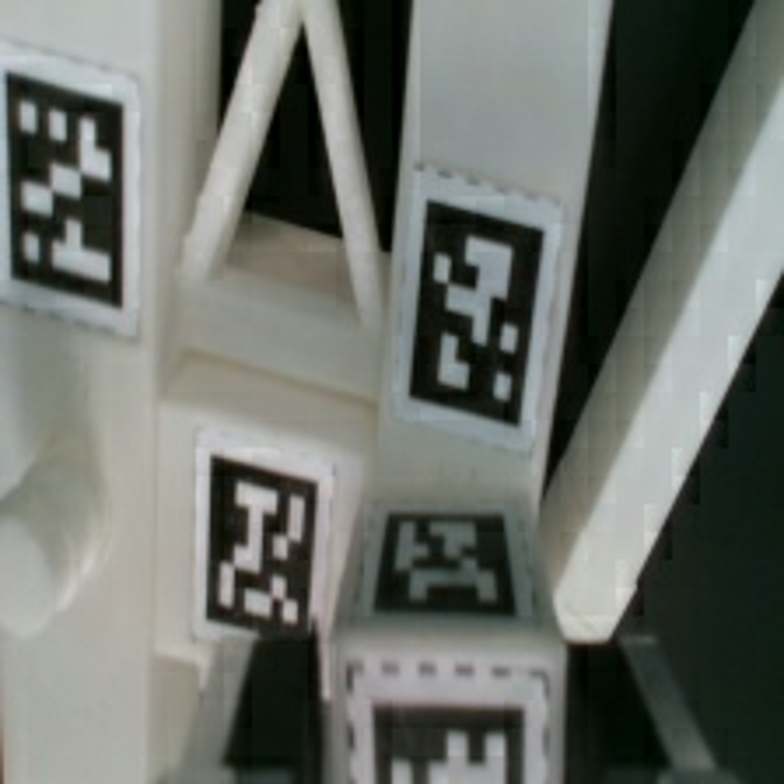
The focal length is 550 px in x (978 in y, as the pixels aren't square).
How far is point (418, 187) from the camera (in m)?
0.094
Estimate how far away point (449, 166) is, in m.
0.093
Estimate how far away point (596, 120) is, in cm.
18.2
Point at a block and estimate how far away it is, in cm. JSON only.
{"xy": [453, 656], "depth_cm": 6.7}
